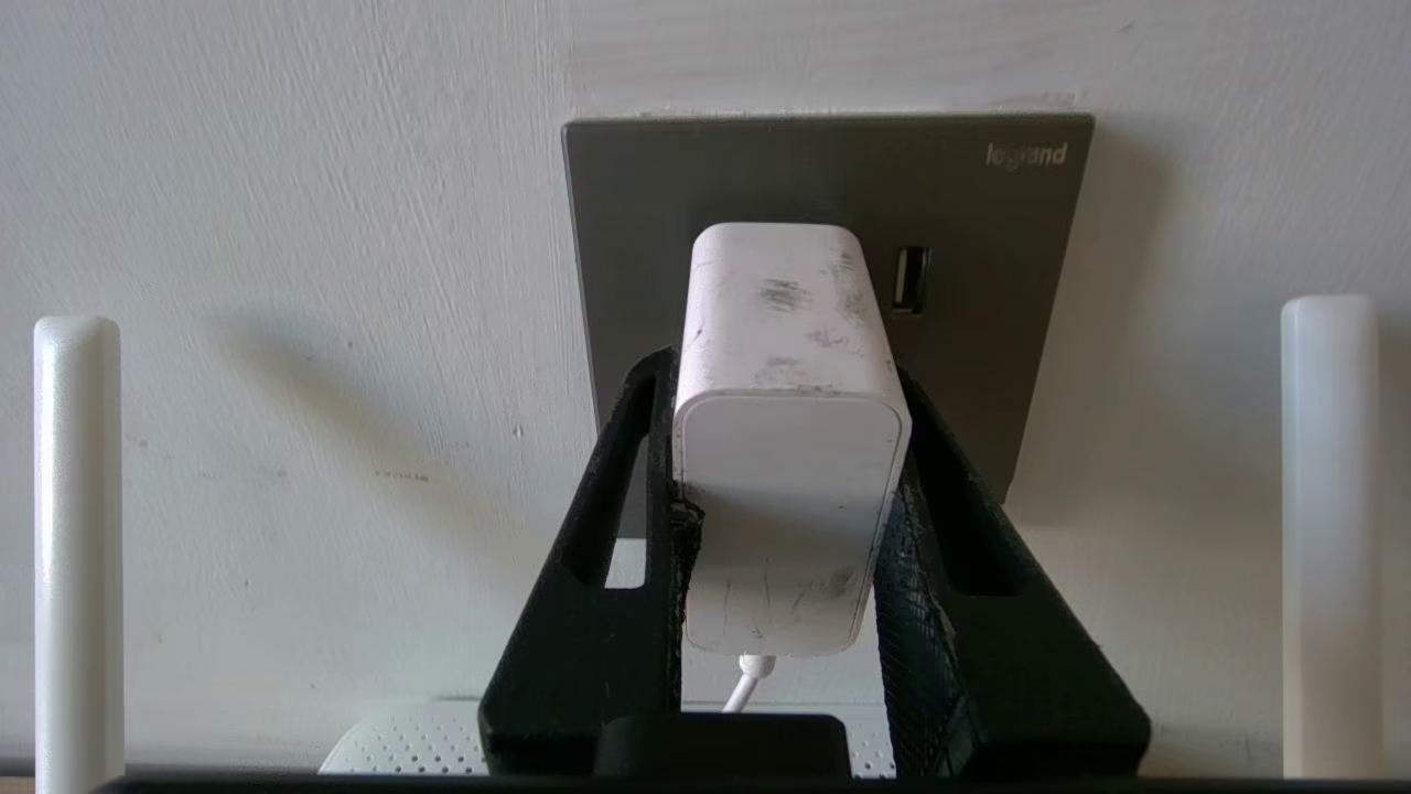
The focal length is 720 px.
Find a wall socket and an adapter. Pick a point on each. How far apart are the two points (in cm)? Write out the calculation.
Wall socket: pixel (993, 276), depth: about 12.3 cm
Adapter: pixel (789, 441), depth: about 9.0 cm
Gap across the image: about 4.7 cm
Depth gap = 12.3 - 9.0 = 3.3 cm
Distance = sqrt(gap across the image^2 + depth gap^2) = sqrt(4.7^2 + 3.3^2) = 5.7 cm
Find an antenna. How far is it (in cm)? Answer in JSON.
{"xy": [77, 550], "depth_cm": 13.3}
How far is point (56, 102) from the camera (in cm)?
12.7
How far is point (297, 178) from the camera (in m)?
0.131
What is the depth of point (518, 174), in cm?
12.7
